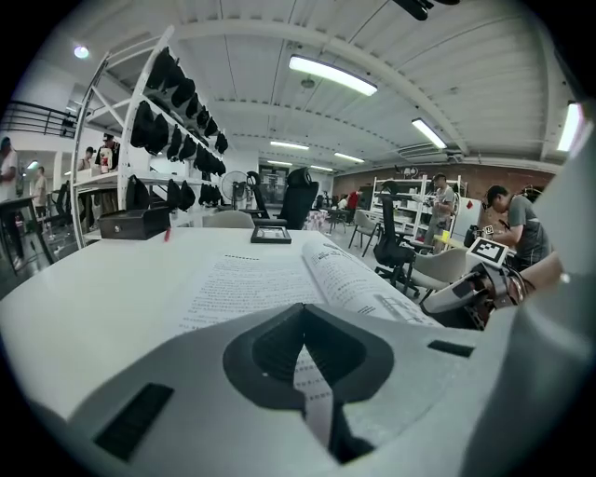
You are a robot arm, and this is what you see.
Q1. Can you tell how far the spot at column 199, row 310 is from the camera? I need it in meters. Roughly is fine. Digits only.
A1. 0.13

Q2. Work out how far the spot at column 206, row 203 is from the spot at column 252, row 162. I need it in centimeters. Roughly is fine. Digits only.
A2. 392

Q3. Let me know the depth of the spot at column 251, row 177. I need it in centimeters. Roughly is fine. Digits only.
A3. 141

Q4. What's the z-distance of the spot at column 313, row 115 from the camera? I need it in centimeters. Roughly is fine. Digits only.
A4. 262

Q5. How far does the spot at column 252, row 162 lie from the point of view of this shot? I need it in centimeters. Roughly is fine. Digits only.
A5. 467

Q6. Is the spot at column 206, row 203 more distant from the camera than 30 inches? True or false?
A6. true

